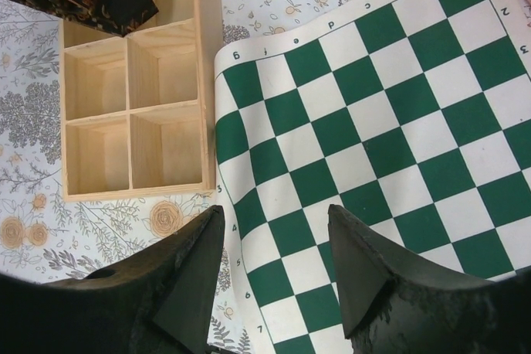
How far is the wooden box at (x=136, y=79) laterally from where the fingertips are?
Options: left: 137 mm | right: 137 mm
left: 137 mm

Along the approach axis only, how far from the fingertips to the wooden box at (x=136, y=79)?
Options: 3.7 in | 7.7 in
7.7 in

